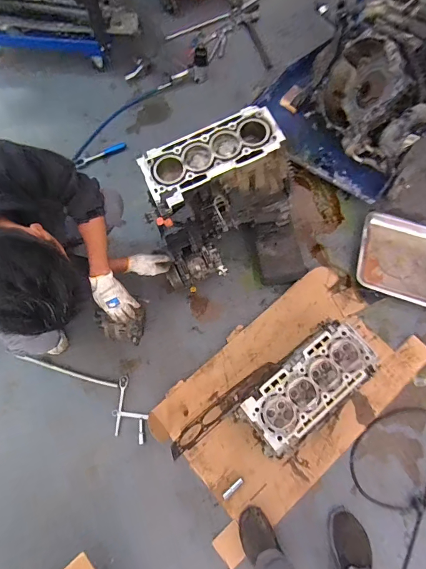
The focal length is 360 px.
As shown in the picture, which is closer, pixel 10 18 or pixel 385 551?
pixel 385 551

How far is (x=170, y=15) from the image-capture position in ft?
6.434

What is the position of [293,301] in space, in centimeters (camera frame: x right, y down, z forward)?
(31.3, 6.5, 140.7)

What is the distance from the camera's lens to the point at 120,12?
1.676 metres

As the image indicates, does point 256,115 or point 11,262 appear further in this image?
point 256,115

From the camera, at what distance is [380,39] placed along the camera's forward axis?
49.58 inches

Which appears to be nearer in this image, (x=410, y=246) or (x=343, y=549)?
(x=343, y=549)

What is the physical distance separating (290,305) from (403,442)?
1.963 ft

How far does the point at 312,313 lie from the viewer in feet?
4.536

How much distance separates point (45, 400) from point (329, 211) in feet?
4.525

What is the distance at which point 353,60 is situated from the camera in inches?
56.35

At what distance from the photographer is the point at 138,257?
48.43 inches

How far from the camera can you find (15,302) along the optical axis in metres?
0.675

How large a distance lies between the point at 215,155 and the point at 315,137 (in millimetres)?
742

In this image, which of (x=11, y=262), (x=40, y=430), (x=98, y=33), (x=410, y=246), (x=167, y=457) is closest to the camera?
(x=11, y=262)

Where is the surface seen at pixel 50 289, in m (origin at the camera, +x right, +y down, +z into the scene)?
(-0.312, 0.009, 0.691)

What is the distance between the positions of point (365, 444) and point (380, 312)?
0.478m

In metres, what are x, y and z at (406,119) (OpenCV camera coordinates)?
(0.610, -0.518, 1.135)

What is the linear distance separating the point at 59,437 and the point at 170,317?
582 millimetres

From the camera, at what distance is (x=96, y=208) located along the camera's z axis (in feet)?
3.563

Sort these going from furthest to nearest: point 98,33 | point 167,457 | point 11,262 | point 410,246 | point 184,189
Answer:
point 98,33 → point 410,246 → point 167,457 → point 184,189 → point 11,262

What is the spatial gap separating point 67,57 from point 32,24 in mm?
191

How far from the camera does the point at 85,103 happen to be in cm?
184.2
